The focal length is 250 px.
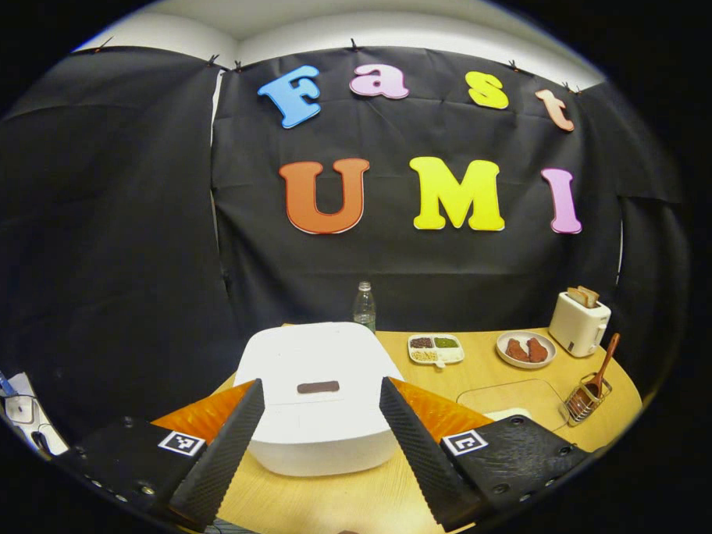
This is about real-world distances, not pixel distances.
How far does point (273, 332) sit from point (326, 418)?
0.23m

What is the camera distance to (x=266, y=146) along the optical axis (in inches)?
30.71

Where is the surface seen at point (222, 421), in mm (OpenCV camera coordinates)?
(-58, 80, 80)

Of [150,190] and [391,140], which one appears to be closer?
[150,190]

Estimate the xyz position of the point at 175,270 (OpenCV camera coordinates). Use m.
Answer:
(-0.575, 0.008, 0.646)

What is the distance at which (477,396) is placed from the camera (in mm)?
406

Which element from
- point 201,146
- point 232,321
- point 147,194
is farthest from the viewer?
point 232,321

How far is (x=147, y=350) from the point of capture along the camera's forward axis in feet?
1.73

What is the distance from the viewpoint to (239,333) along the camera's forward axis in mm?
894

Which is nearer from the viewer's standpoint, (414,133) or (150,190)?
(150,190)

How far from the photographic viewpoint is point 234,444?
0.239 feet

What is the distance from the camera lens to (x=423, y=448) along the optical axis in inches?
2.80

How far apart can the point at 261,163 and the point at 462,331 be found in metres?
1.01

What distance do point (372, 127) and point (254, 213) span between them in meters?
0.54

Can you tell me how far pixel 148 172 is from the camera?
0.52 metres

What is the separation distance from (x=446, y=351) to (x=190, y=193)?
0.97 m

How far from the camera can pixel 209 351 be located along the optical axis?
75.2 cm

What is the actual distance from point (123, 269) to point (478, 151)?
119.4cm

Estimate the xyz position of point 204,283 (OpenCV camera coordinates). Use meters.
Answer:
(-0.528, 0.061, 0.753)

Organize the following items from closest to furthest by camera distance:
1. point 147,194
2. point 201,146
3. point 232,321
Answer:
point 147,194
point 201,146
point 232,321

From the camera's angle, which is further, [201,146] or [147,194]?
[201,146]

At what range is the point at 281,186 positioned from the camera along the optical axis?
0.81m

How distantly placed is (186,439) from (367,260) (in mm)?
789
